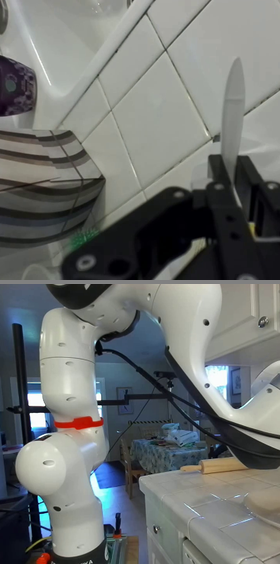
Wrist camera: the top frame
Prompt: Distance from camera to the striped tissue box at pixel (34, 187): does it exceed 200 millimeters?
Options: No | Yes
Response: Yes

Prompt: So how much further back is pixel (88, 128) than pixel (153, 203), then?
Options: 305 millimeters | 158 millimeters
Response: 305 millimeters

Prompt: From the striped tissue box at pixel (34, 187), how far is pixel (88, 128)?
Options: 121 millimeters | 71 millimeters
Response: 121 millimeters

Prompt: Find the distance between pixel (207, 255) and the camera.
Options: 87 millimeters | 279 millimeters | 49 millimeters | 156 millimeters
Response: 87 millimeters

Prompt: Out of pixel (61, 130) and pixel (199, 117), which one is the farther away?
Options: pixel (199, 117) | pixel (61, 130)
Response: pixel (61, 130)

Prompt: What is the distance between the camera and pixel (101, 149)?
Options: 394 millimeters | 218 millimeters | 713 millimeters
Response: 394 millimeters

Prompt: Let me know whether pixel (65, 168) is farther from the camera than 200 millimeters.
Options: No | Yes
Response: Yes

Prompt: How far is it from pixel (61, 130) over to pixel (65, 168)?
Options: 56 millimeters | 84 millimeters
Response: 84 millimeters

